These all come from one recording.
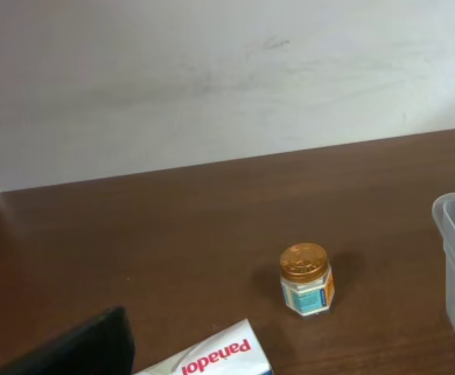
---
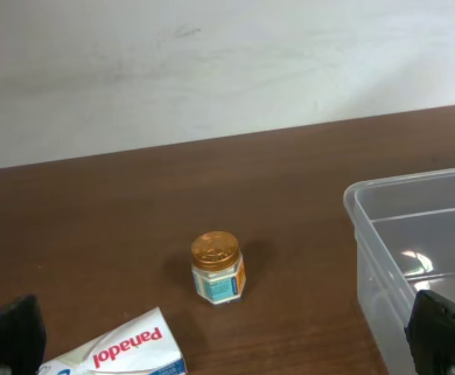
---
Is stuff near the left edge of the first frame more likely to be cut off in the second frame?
yes
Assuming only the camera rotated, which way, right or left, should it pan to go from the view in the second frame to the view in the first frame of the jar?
left
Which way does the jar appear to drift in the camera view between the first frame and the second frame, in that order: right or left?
left
